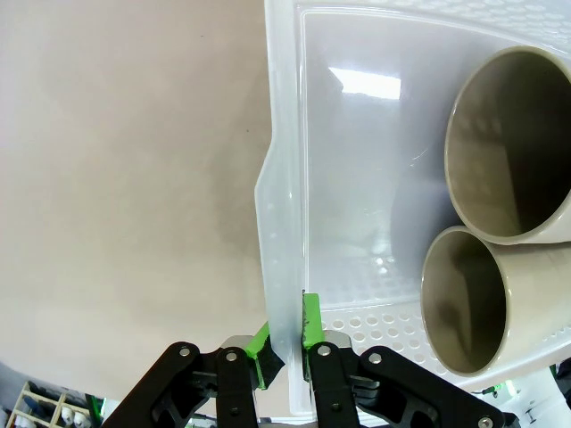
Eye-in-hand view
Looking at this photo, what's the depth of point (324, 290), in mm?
Approx. 214mm

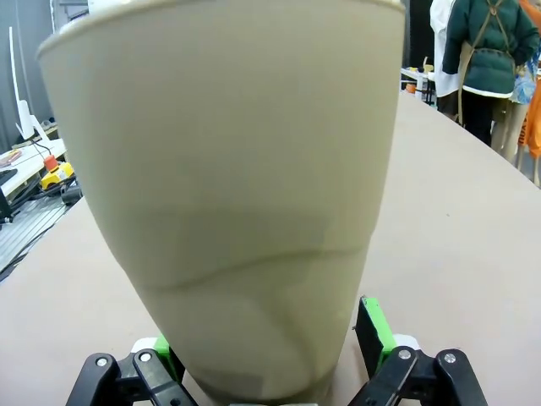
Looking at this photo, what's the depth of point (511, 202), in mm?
Approx. 266mm

